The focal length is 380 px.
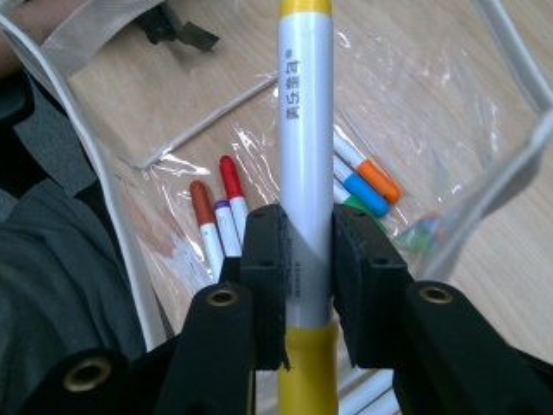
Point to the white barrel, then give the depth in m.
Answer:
(305, 130), 0.106 m

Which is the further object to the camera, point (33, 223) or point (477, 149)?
point (33, 223)

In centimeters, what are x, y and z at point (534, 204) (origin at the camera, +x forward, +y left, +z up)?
(33.6, -23.2, 0.2)

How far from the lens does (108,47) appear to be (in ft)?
1.42

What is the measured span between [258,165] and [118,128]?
160 mm

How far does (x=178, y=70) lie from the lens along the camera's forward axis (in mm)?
415

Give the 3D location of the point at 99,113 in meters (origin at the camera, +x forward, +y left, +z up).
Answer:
(0.409, 0.194, 0.103)

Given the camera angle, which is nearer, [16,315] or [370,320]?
[370,320]

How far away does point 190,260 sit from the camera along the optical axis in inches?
13.86

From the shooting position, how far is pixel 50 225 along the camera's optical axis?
417 millimetres

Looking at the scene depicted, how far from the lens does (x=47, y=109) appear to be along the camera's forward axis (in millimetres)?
1197

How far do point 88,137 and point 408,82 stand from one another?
328 mm

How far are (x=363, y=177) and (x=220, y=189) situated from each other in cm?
13.8

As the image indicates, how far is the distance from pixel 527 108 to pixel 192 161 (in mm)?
333

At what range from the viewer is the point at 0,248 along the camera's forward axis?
35.8 cm

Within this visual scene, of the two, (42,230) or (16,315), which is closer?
(16,315)

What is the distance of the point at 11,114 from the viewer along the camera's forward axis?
1.373 feet

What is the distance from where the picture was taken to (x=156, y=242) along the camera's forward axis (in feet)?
1.18
